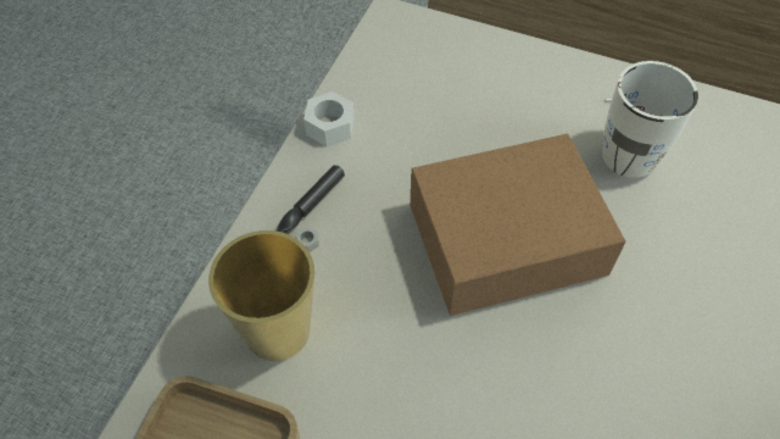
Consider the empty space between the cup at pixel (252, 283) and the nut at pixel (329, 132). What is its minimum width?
14.4 centimeters

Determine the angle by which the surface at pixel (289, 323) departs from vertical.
7°

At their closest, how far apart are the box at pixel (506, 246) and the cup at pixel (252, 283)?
9.2 centimeters

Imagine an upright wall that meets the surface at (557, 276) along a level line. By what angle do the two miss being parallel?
0°

